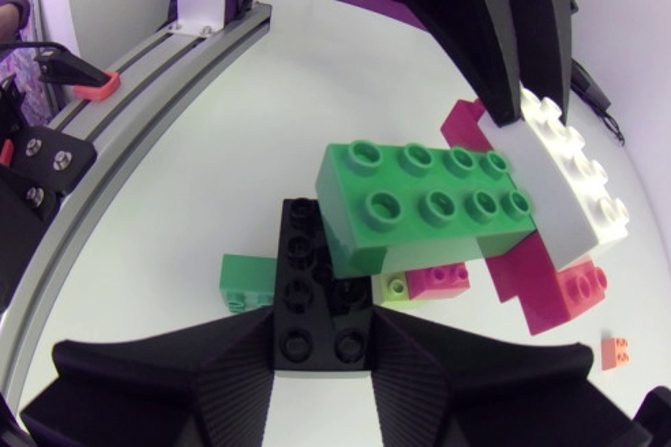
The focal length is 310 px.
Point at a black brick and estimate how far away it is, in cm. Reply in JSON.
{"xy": [310, 252], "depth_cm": 10.2}
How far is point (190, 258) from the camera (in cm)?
17.4
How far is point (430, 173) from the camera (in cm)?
8.1
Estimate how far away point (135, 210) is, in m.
0.180
